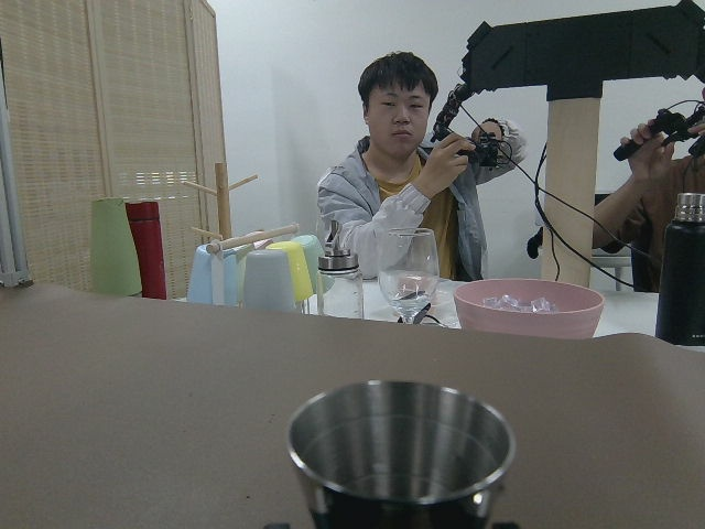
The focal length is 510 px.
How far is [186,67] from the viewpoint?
1831 mm

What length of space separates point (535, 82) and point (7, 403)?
3.284 feet

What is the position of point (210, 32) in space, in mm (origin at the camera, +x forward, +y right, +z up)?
(2071, -575, 951)

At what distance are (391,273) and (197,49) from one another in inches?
63.71

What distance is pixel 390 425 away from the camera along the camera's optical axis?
0.128m

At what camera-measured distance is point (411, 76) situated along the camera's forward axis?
118.9 cm

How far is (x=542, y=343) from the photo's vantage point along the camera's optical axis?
19.27 inches

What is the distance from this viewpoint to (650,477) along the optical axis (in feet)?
0.911

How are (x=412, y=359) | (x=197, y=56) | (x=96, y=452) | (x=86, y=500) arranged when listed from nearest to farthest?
(x=86, y=500) → (x=96, y=452) → (x=412, y=359) → (x=197, y=56)

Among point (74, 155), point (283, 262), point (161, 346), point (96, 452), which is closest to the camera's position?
point (96, 452)

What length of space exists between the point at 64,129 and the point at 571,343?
4.616 ft

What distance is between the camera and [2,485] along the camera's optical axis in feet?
0.935

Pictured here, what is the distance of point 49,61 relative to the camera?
52.20 inches

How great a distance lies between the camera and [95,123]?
58.87 inches

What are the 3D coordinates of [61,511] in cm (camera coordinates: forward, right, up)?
(26.3, -15.1, -12.6)

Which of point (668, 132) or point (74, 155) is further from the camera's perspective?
point (74, 155)

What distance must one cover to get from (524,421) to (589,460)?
0.052m

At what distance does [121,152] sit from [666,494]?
166.9cm

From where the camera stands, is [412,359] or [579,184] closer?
[412,359]

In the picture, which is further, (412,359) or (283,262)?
(283,262)

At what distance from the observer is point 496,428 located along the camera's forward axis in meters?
0.112

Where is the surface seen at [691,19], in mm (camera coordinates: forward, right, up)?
(893, 594, 436)

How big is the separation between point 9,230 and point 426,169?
0.801 meters
